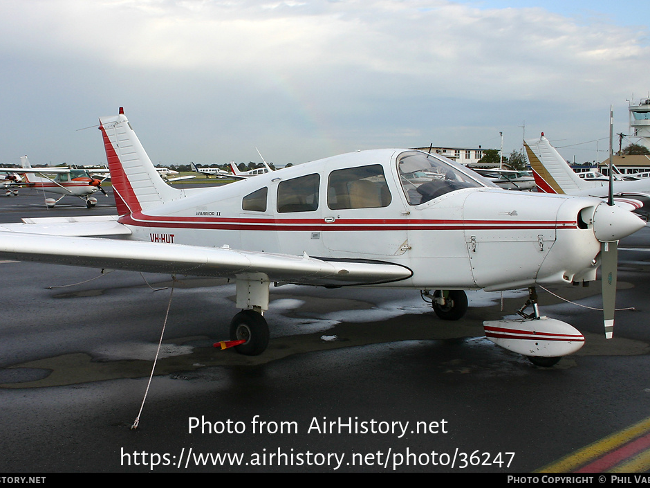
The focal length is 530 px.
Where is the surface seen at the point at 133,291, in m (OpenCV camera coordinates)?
(-3.37, 0.84, 9.26)

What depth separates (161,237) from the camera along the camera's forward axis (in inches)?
302

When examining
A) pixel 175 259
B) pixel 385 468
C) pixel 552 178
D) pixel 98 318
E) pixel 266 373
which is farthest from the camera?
pixel 552 178

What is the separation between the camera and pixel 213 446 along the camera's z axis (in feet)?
12.0

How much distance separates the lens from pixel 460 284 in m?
5.30

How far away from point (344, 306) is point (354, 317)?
2.30 ft

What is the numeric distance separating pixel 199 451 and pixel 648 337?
5.41m

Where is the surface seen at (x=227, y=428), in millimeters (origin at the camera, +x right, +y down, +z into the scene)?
(-723, 1359, 3914)

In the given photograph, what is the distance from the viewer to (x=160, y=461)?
3467mm

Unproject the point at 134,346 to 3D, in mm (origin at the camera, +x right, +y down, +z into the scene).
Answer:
(-2150, 1155, 5962)

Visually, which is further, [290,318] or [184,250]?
[290,318]

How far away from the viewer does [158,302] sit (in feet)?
27.3

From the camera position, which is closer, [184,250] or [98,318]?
[184,250]

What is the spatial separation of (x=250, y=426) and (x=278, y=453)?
47 centimetres

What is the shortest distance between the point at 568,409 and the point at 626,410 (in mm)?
435

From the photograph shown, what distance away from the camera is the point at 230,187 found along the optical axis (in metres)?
6.96

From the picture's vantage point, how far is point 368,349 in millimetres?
5839

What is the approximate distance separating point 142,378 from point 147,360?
20.8 inches

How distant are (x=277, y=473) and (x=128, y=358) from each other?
284 centimetres

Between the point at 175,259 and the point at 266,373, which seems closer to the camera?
the point at 175,259

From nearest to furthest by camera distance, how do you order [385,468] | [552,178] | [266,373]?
1. [385,468]
2. [266,373]
3. [552,178]

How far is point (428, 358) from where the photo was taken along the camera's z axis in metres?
5.53

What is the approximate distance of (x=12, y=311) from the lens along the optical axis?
25.1 ft
